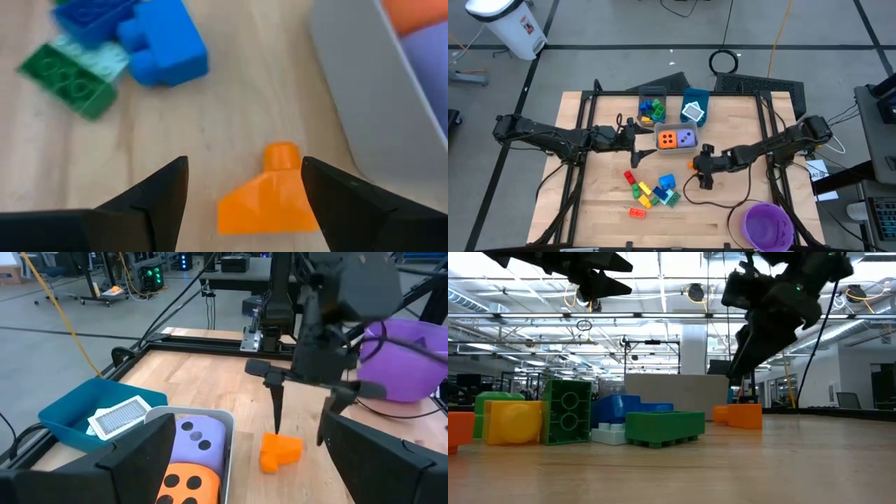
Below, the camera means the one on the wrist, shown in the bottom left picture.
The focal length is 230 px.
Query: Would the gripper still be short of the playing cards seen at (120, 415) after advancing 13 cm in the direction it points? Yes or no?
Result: Yes
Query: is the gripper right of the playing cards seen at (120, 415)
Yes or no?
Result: Yes
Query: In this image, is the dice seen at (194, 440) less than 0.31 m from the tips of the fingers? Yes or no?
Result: Yes
